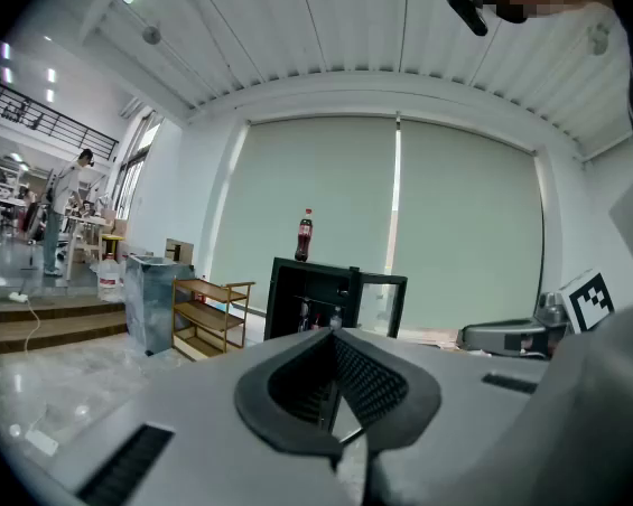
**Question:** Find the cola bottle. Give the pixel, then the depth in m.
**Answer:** (305, 236), 0.76 metres

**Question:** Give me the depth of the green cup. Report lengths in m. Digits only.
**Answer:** green cup not found

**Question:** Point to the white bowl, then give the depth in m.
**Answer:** not in the image

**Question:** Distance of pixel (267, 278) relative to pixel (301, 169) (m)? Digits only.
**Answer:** 1.13

